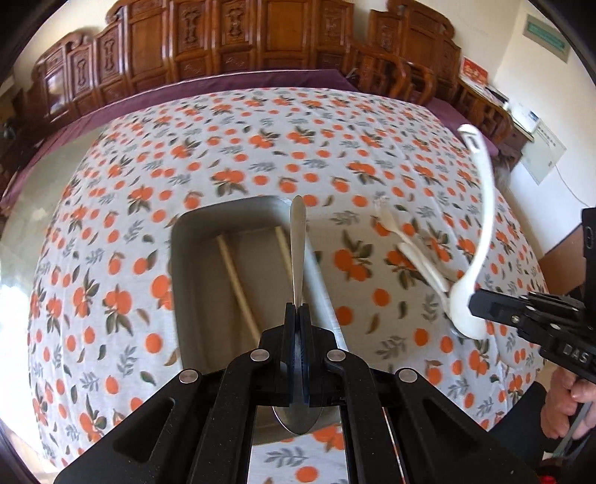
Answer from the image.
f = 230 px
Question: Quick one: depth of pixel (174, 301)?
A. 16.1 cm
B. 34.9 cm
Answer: A

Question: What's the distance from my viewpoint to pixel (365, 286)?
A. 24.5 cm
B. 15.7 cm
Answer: A

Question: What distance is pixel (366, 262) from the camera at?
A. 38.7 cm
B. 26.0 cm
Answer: B

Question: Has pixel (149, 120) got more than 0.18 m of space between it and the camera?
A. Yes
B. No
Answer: A

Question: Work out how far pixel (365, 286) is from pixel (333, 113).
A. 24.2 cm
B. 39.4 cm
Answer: B

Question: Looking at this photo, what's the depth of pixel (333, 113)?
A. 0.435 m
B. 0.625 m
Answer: A

